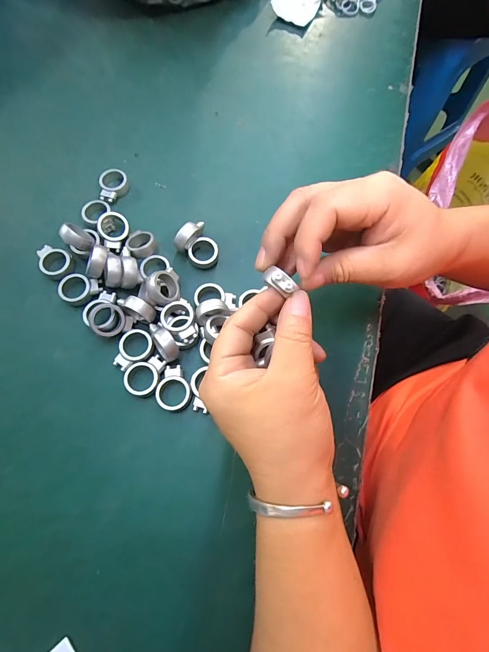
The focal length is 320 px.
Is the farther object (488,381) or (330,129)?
(330,129)

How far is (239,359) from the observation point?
18.1cm

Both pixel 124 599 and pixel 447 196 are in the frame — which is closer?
pixel 124 599

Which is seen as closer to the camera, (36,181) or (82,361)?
(82,361)

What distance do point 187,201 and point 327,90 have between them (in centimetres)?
21.4

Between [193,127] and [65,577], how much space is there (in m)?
0.40

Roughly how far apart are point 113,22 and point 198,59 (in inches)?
4.72

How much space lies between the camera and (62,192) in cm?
30.5

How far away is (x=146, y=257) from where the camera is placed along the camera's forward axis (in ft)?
0.90

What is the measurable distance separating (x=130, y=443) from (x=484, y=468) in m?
0.22

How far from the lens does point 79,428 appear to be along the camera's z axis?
24.0 centimetres

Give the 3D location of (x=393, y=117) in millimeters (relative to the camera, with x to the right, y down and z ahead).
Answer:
(160, -224, 346)

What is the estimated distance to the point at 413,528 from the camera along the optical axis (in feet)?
0.55

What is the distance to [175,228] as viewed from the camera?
0.30m

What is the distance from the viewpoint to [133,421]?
24.2 centimetres

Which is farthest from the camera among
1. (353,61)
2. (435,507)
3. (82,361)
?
(353,61)

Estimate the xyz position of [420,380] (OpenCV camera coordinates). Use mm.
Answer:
(184, 57, 336)

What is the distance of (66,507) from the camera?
222 mm

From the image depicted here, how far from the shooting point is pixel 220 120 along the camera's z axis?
0.34m

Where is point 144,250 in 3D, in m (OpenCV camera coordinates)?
(-0.084, -0.063, 0.271)

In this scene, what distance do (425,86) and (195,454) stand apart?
107.0cm

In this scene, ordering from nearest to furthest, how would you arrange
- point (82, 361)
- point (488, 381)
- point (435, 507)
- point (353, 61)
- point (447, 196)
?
1. point (435, 507)
2. point (488, 381)
3. point (82, 361)
4. point (353, 61)
5. point (447, 196)

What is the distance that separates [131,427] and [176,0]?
468mm
